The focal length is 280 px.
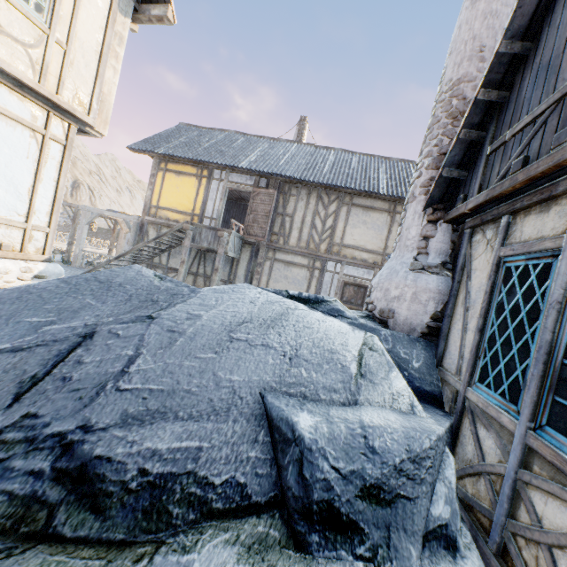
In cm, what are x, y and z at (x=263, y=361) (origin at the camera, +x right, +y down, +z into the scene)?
(-18, 70, 255)

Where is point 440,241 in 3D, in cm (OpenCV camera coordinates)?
(224, -60, 404)

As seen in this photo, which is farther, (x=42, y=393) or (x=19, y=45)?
(x=19, y=45)

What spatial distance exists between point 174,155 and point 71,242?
6.91 m

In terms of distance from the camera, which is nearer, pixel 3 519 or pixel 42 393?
pixel 3 519

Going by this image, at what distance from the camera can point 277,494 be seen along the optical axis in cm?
190

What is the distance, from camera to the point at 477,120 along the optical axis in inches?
133

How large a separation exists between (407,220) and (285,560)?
4282mm

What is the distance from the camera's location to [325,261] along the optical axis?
12055 mm

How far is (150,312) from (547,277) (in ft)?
11.0

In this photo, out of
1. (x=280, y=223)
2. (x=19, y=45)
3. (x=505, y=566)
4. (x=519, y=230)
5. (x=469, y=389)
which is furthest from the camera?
(x=280, y=223)

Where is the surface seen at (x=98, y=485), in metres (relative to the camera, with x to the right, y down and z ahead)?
(-1.10, 1.20, 1.69)

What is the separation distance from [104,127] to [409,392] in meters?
7.78

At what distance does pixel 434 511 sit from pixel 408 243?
326 cm

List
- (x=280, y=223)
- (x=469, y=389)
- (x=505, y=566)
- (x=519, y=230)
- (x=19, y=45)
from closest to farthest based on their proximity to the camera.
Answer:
1. (x=505, y=566)
2. (x=519, y=230)
3. (x=469, y=389)
4. (x=19, y=45)
5. (x=280, y=223)

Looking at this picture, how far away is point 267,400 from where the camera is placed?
7.18 ft

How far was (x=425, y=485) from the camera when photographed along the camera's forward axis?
213 centimetres

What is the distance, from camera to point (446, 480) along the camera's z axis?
92.9 inches

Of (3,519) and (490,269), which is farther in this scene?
(490,269)

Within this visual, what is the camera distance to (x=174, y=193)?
42.8ft

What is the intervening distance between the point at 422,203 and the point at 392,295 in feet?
4.86

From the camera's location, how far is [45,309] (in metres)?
2.51

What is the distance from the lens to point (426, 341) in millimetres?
3855
